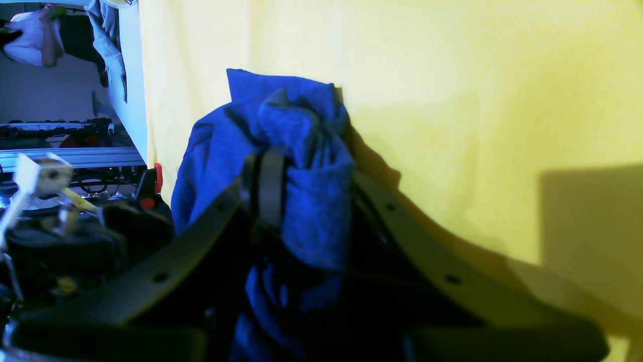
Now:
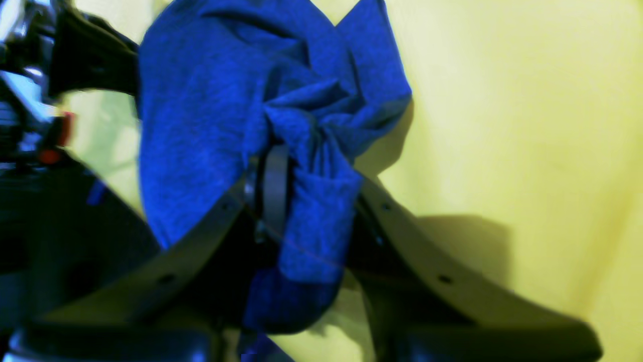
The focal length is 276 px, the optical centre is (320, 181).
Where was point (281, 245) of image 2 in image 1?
moved
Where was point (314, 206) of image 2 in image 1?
moved
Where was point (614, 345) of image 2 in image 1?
out of view
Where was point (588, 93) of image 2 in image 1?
out of view
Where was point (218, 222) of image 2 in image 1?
on the gripper
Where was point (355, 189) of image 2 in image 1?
on the gripper
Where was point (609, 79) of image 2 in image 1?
out of view
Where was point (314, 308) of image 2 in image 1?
moved
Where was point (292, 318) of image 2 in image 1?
moved
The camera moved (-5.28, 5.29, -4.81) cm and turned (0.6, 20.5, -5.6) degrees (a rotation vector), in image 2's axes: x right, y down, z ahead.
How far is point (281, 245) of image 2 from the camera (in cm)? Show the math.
In image 1: it moved, so can't triangulate
Depth by eye: about 9.0 cm
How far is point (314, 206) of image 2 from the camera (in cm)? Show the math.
In image 1: it moved, so can't triangulate
Depth by eye: about 9.0 cm
